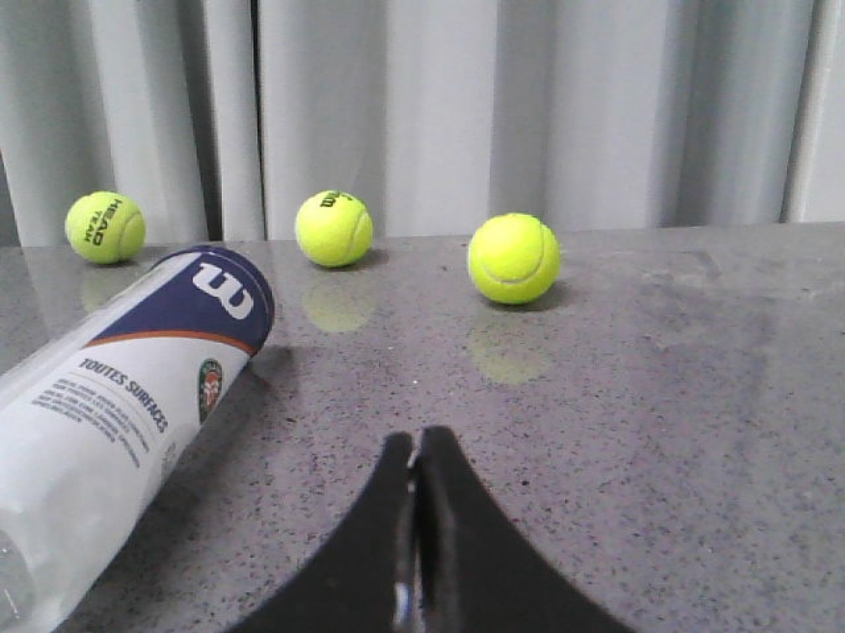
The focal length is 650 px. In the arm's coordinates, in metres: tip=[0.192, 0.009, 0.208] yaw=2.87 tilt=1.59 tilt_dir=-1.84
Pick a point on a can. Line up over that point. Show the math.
Can: at (126, 397)
Spot straight below the gripper: below the image
Gap right in the image ~ -0.116 m
Gap up in the image ~ 0.113 m
Image right, in the arm's axes = (cos(yaw), sin(yaw)) = (cos(2.87), sin(2.87)) = (-0.963, 0.268)
Image up, in the arm's axes = (-sin(yaw), cos(yaw)) = (-0.268, -0.963)
Move = gap right * image right + gap up * image up = -0.116 * (-0.963, 0.268) + 0.113 * (-0.268, -0.963) = (0.081, -0.140) m
Target = tip + move = (0.192, 0.009) + (0.081, -0.140) = (0.273, -0.131) m
Length of the move = sqrt(0.081**2 + (-0.140)**2) = 0.162 m
Lined up already (within 0.02 m)? 0.162 >= 0.02, so no
